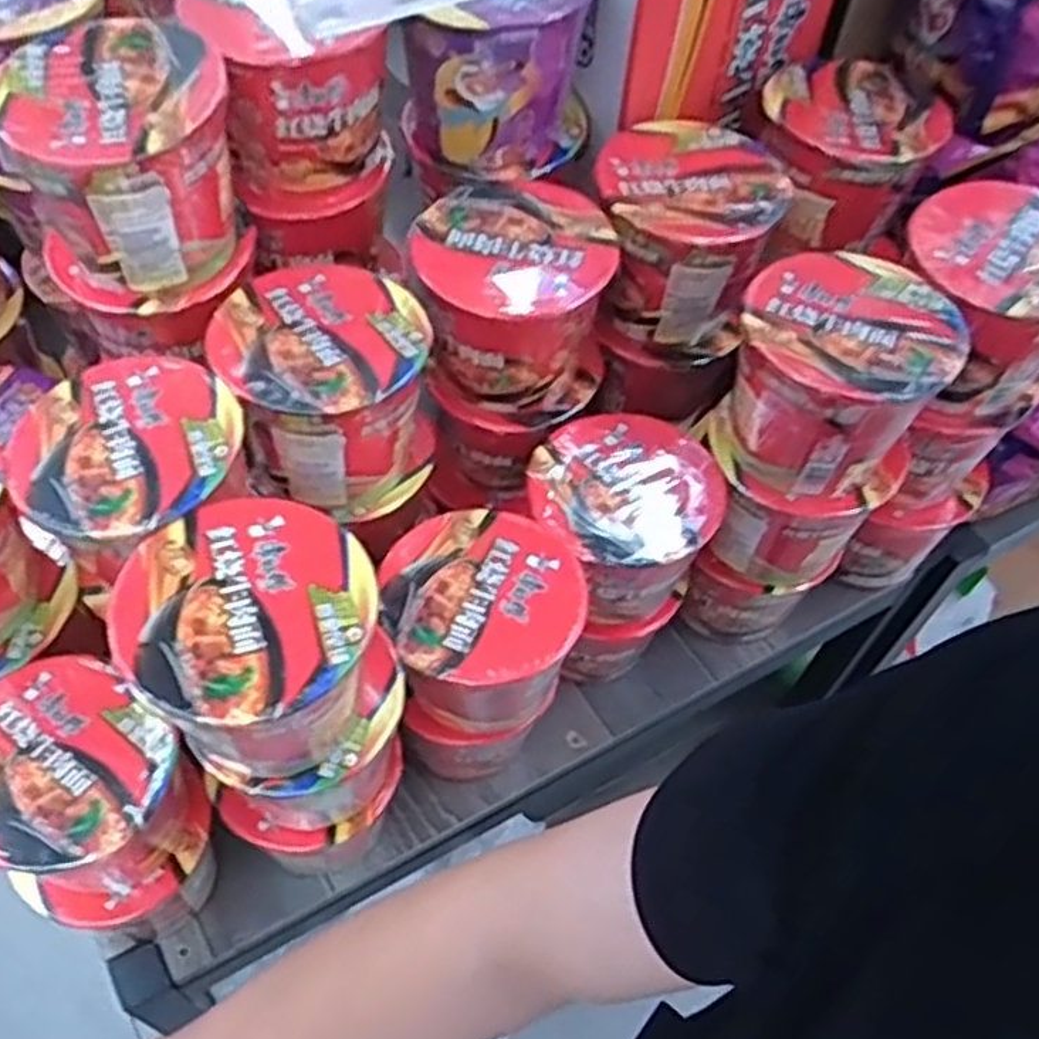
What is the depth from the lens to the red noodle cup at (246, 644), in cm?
53.6
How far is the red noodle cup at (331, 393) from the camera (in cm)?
62.8
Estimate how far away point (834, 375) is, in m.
0.571
